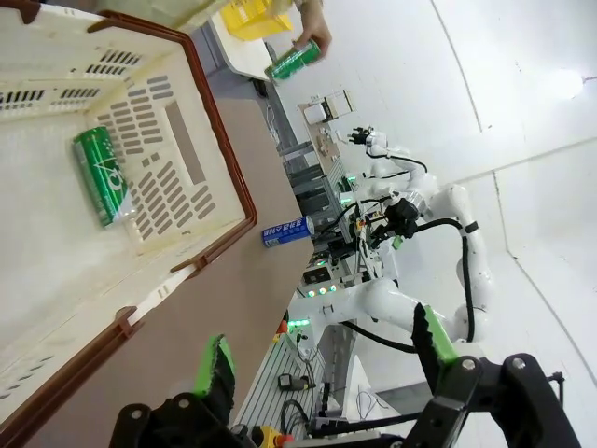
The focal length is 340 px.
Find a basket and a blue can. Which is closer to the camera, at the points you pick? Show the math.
Basket: at (81, 282), depth ≈ 34.9 cm
Blue can: at (293, 231), depth ≈ 85.7 cm
Depths: 34.9 < 85.7
Answer: basket
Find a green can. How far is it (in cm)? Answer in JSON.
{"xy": [94, 149], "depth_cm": 36.8}
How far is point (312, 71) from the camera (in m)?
4.041
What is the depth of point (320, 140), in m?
2.774
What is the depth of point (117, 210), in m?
0.385
